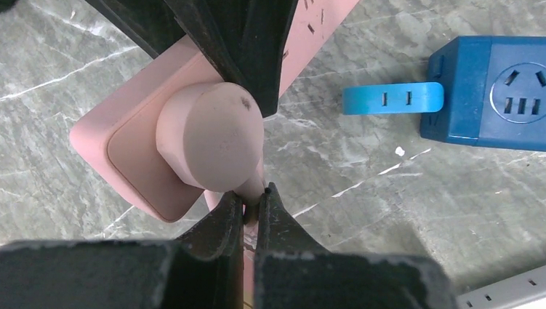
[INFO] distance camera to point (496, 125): 6.5 in
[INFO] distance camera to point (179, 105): 3.8 in
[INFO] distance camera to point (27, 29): 11.8 in
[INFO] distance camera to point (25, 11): 11.8 in
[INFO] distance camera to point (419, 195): 9.3 in
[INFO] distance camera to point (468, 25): 8.5 in
